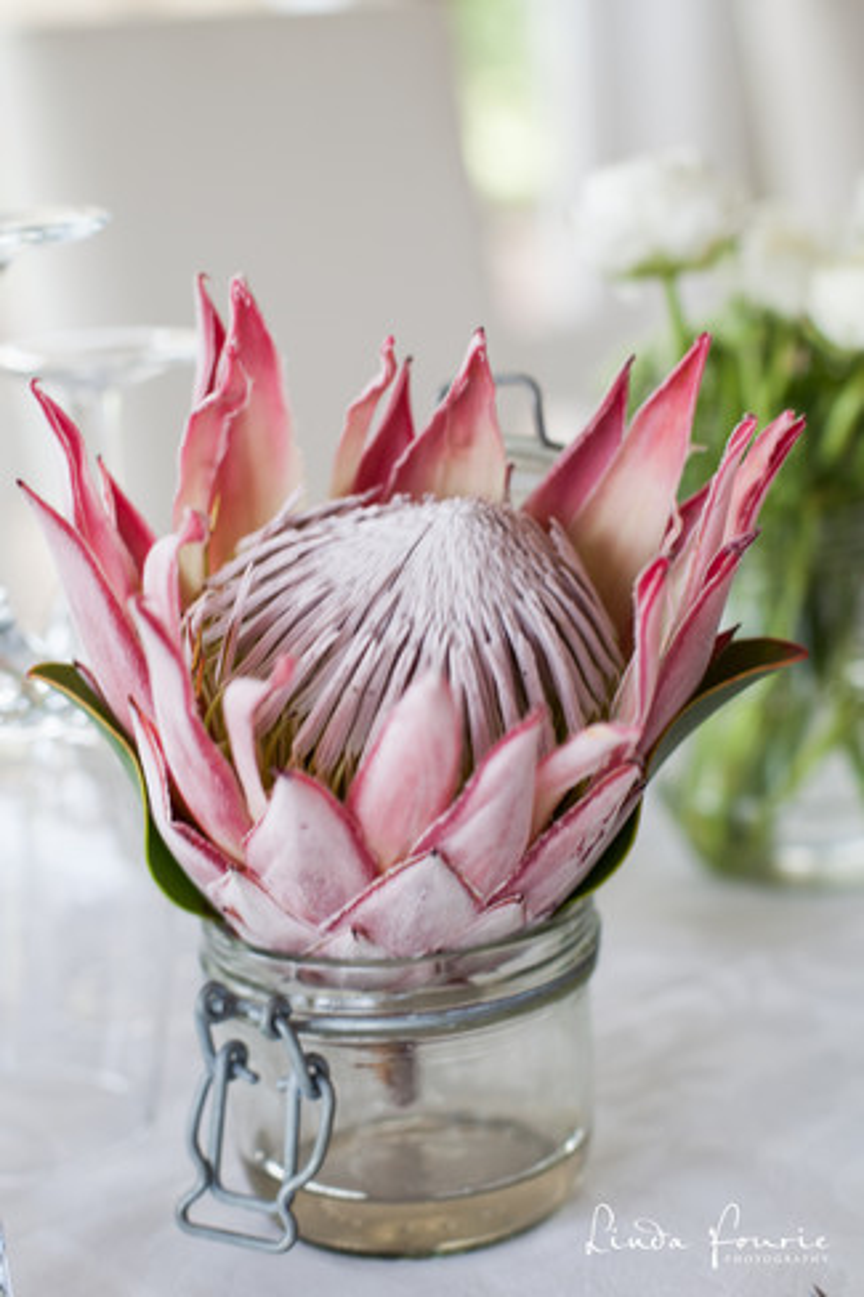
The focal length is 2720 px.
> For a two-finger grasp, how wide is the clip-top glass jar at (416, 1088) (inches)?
4 inches
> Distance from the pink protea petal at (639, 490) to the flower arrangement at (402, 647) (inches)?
3 inches
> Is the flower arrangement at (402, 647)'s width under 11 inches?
yes
